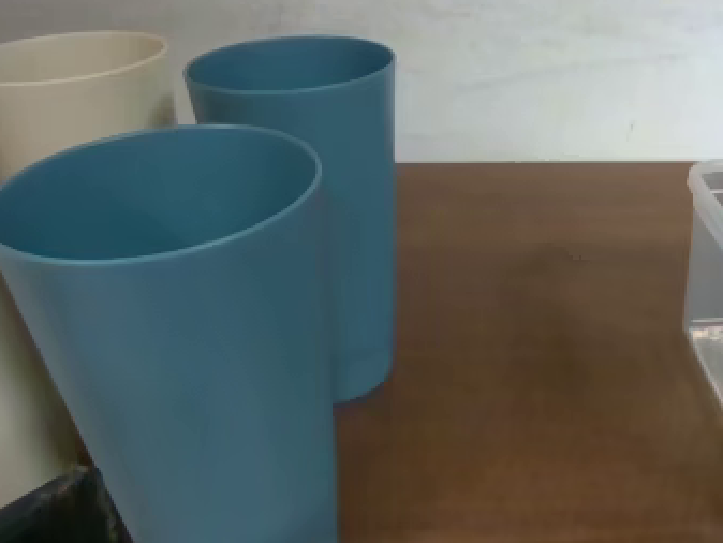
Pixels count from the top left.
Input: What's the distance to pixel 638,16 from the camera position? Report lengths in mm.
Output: approx. 542 millimeters
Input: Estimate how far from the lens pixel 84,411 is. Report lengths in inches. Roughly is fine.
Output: approx. 8 inches
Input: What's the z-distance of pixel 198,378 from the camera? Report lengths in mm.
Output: approx. 191 millimeters
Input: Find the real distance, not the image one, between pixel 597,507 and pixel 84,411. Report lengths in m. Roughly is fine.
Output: approx. 0.21 meters
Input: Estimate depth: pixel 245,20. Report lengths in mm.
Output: approx. 589 millimeters
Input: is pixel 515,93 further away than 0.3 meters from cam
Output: yes
